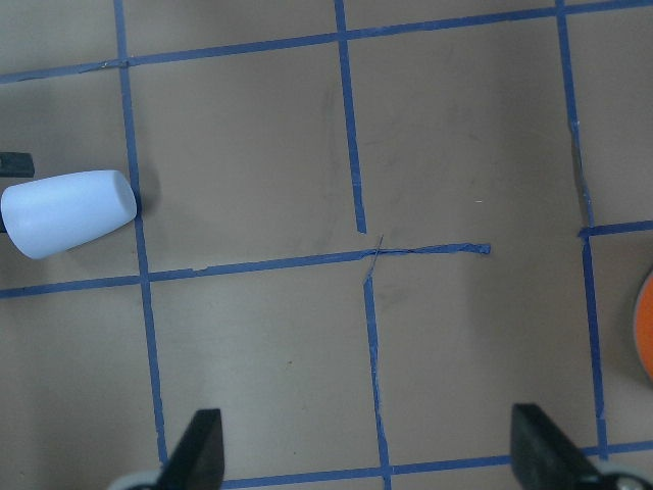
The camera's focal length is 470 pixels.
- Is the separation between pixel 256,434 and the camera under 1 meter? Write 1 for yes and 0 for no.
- 1
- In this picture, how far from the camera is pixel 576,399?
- Pixel 576,399 has a depth from the camera of 0.508 meters.
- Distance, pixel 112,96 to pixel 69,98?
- Pixel 112,96 and pixel 69,98 are 0.049 meters apart.
